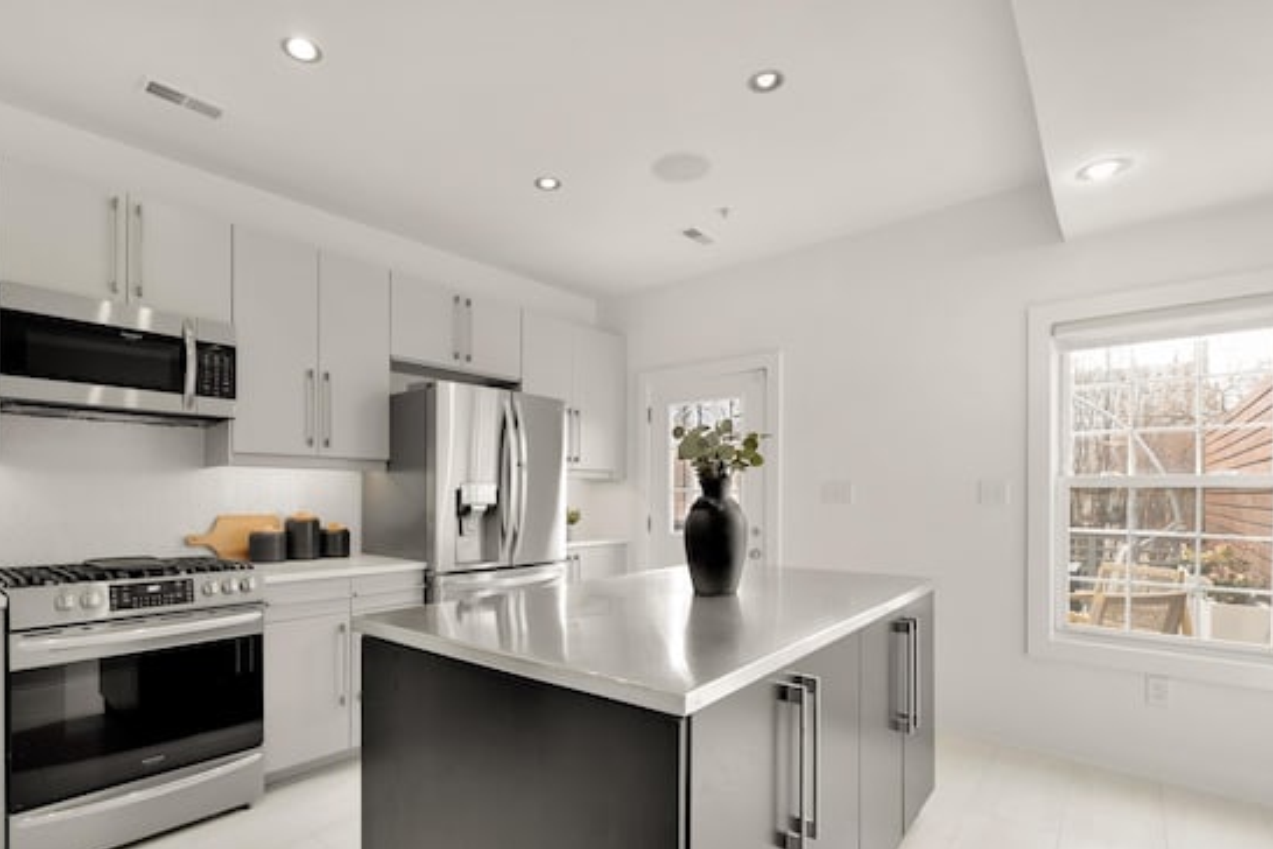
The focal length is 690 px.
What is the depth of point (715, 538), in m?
2.047
